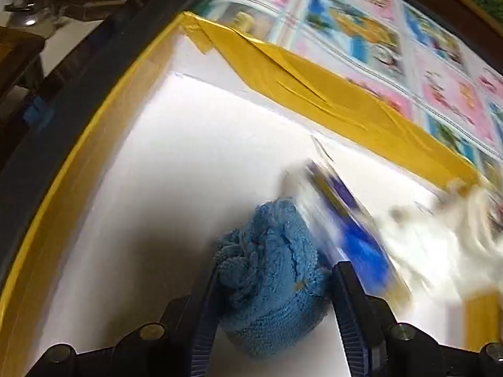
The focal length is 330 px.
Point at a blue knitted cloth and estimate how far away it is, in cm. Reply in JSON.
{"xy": [273, 277], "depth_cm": 10.4}
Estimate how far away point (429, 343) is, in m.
0.07
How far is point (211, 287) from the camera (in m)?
0.10
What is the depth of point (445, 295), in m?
0.18
